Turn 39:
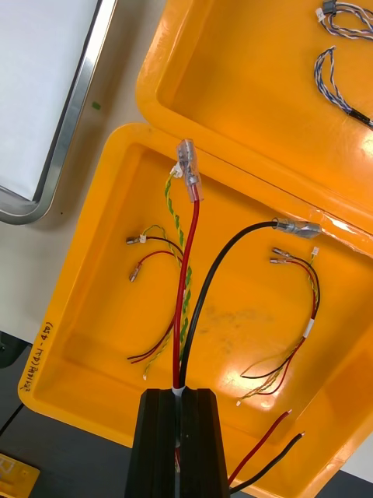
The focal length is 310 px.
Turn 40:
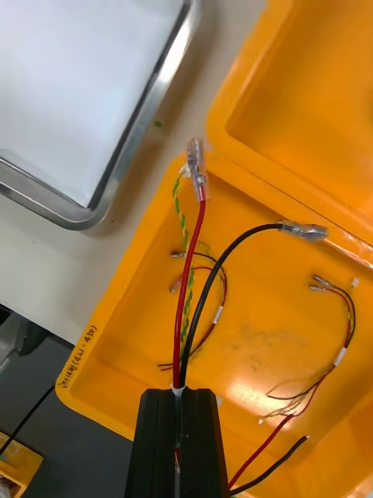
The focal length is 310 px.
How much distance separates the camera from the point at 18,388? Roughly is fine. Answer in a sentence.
The point at 18,388 has a depth from the camera of 1418 mm.
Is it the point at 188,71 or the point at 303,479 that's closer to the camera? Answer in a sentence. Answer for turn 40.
Comparing the point at 188,71 and the point at 303,479, the smaller distance from the camera belongs to the point at 188,71.
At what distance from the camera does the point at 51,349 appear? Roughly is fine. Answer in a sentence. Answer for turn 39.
The range from the camera to the point at 51,349 is 297 mm.
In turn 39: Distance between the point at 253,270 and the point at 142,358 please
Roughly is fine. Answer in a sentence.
The actual distance between the point at 253,270 and the point at 142,358 is close to 170 mm.
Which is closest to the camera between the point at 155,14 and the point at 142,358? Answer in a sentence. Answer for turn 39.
The nearer to the camera, of the point at 155,14 and the point at 142,358, is the point at 155,14.
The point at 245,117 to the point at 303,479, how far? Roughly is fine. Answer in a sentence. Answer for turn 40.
distance from the point at 245,117 to the point at 303,479 is roughly 428 mm
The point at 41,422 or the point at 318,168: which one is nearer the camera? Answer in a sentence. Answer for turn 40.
Of the point at 41,422 and the point at 318,168, the one in front from the camera's view is the point at 318,168.
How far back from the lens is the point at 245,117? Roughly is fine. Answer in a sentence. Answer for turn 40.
The distance from the camera to the point at 245,117 comes out to 283 mm.
